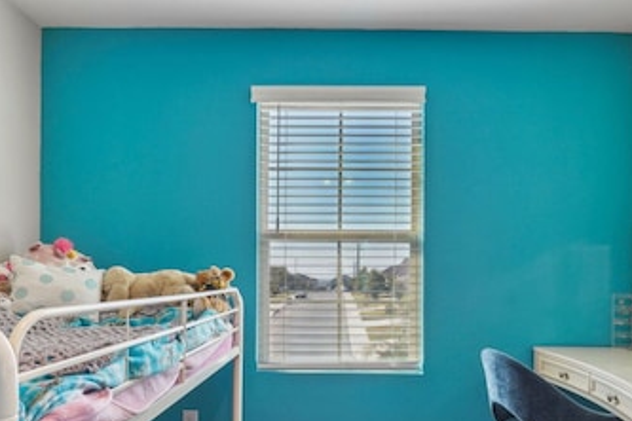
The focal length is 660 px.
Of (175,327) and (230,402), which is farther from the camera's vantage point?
(230,402)

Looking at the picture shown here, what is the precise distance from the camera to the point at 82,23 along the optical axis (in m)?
3.22

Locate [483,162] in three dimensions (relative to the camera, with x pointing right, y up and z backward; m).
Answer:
(0.80, 0.22, -3.13)

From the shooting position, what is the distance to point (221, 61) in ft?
10.6

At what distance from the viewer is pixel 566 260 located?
3.07m

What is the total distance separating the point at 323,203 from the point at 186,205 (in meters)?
0.65

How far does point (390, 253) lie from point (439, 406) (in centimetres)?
77

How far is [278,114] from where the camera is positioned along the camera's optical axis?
3211 mm

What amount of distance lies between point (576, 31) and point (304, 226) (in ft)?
5.19

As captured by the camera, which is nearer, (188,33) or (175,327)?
(175,327)

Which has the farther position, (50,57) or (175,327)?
(50,57)

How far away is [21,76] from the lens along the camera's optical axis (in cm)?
308

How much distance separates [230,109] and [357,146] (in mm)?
631

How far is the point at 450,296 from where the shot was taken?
3.08m

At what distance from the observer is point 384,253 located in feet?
10.3

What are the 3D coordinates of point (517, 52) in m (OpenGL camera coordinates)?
(0.96, 0.74, -3.17)

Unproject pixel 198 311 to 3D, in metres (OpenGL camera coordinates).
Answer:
(-0.46, -0.40, -2.57)

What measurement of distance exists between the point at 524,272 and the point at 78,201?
2153 mm

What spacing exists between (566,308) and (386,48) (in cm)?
150

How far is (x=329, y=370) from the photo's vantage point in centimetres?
308

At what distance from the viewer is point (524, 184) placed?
3.10 meters
